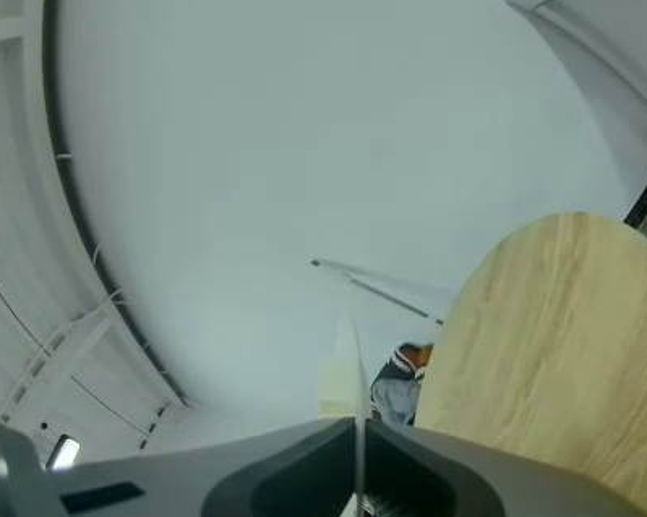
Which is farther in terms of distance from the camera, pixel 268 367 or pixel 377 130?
pixel 268 367

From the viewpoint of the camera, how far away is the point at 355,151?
0.728 metres

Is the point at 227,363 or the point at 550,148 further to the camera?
the point at 227,363

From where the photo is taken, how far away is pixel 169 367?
7.608 feet

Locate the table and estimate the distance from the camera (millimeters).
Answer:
(579, 362), 145 millimeters

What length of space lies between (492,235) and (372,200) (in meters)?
0.426

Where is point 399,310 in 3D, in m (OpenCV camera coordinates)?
(0.332, 0.224, 1.015)

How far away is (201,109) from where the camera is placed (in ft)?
2.598

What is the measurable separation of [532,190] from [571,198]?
5.81 inches

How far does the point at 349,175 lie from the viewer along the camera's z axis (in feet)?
2.547

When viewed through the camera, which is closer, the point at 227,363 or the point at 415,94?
the point at 415,94

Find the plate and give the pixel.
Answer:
(355, 362)

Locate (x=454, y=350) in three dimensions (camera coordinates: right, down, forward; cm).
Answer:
(27.4, 19.0, 43.8)

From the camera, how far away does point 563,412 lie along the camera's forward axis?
136 millimetres

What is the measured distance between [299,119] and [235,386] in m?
2.174

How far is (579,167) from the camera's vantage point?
1.619ft

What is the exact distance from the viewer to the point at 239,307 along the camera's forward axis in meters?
1.329

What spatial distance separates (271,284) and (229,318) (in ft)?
1.571

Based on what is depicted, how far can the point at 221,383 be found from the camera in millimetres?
2093
